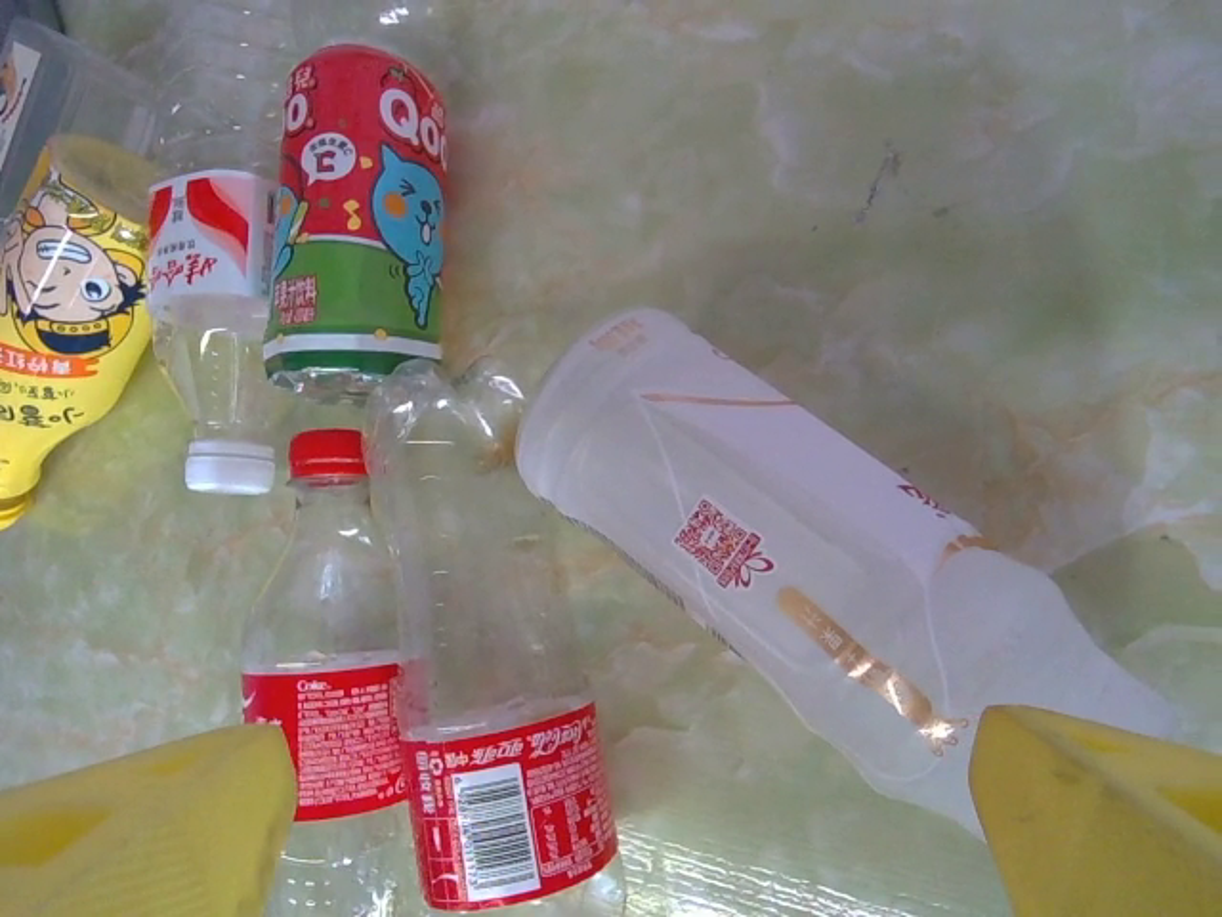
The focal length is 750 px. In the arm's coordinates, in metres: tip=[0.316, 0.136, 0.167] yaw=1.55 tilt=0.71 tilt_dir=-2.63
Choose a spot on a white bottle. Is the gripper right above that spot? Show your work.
White bottle: at (802, 574)
Where the gripper would land: (790, 667)
Offset right in the image ≈ 0.006 m
Offset up in the image ≈ 0.022 m
Image right, in the arm's axes = (cos(yaw), sin(yaw)) = (cos(1.55), sin(1.55)) = (0.021, 1.000)
Image up, in the arm's axes = (-sin(yaw), cos(yaw)) = (-1.000, 0.021)
Move = offset right × image right + offset up × image up = 0.006 × (0.021, 1.000) + 0.022 × (-1.000, 0.021) = (-0.022, 0.006) m
New position = tip + move = (0.316, 0.136) + (-0.022, 0.006) = (0.294, 0.142) m
Distance to move = √((-0.022)² + 0.006²) = 0.023 m
Lined up (within 0.02 m)? 0.023 ≥ 0.02, so no
